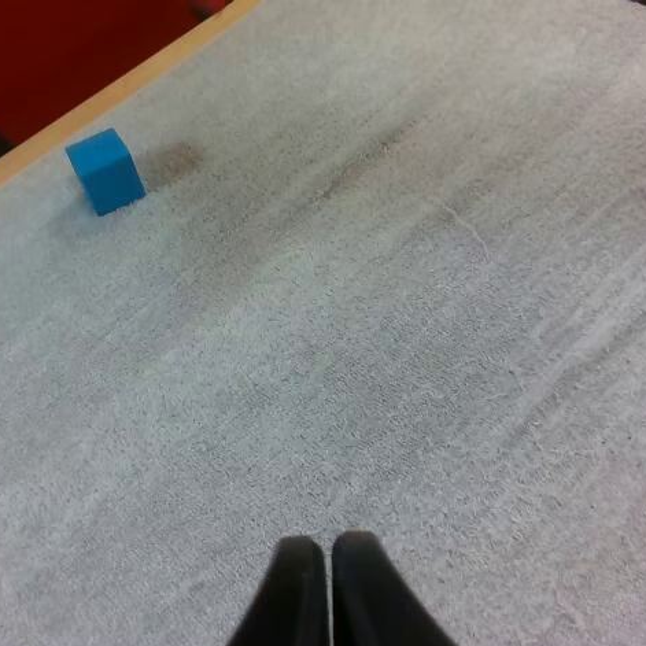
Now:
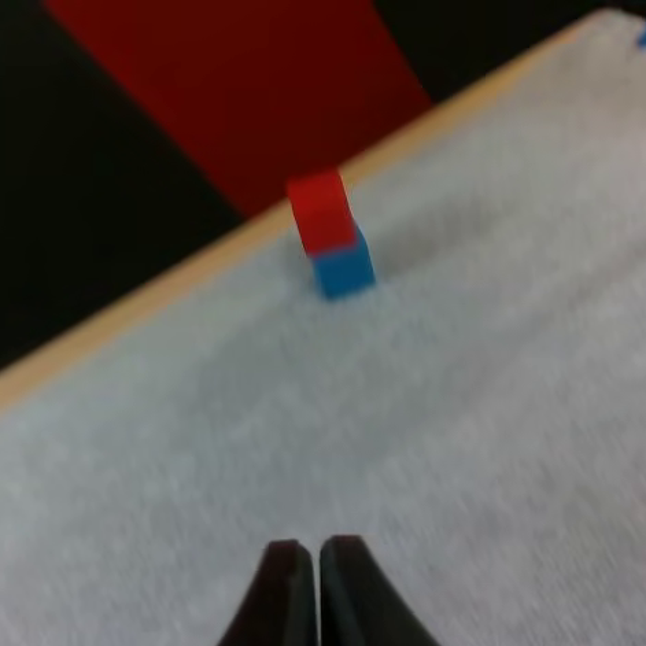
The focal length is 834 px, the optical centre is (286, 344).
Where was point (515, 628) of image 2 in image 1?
[284, 485]
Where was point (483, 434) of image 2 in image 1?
[251, 320]
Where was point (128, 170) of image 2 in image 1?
out of view
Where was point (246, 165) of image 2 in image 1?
[16, 98]
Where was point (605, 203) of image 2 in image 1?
[353, 102]
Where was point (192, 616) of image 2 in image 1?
out of view
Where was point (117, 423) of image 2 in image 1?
out of view
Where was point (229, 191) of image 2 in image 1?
[2, 126]
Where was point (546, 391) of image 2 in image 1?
[306, 275]
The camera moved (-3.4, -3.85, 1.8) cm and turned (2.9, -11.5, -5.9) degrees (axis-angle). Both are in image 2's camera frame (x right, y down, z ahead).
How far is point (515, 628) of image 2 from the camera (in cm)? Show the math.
In image 1: (284, 485)
Lens distortion: small
Without the rotation = (284, 485) rotated by (-2.9, 11.5, 5.9) degrees = (437, 540)
Parallax in y = 540 - 628 = -88 px
Pixels from centre = 540 - 344 = 196 px
Depth = (focal length × move down - pixels from centre × move ahead) / parallax = (834 × (-3.85) - 196 × 1.8) / (-88) = (-3210.9 - 352.8) / (-88) = -3563.7 / (-88) = 40.5 cm
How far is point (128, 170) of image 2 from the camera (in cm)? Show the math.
In image 1: out of view, so can't triangulate
Estimated depth ≈ 93.4 cm
